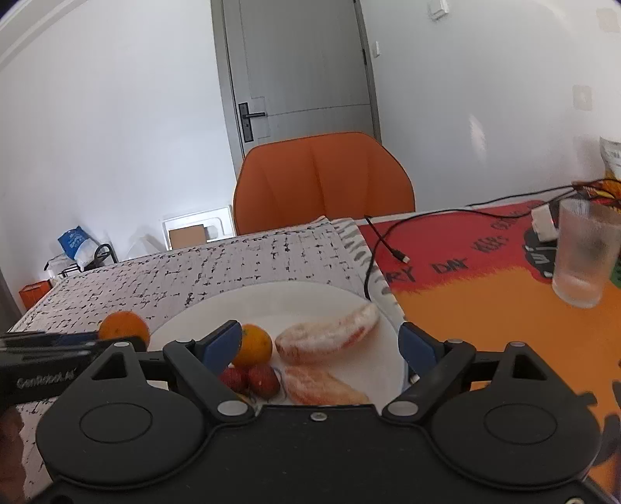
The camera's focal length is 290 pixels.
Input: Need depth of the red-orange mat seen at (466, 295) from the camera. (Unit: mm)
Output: ~276 millimetres
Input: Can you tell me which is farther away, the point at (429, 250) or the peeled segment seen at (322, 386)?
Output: the point at (429, 250)
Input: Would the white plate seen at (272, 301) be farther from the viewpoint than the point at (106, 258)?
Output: no
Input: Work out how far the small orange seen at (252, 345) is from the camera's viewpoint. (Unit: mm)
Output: ~201 millimetres
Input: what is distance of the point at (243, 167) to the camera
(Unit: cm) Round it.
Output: ~70 centimetres
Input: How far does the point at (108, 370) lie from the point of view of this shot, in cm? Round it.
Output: ~7 centimetres
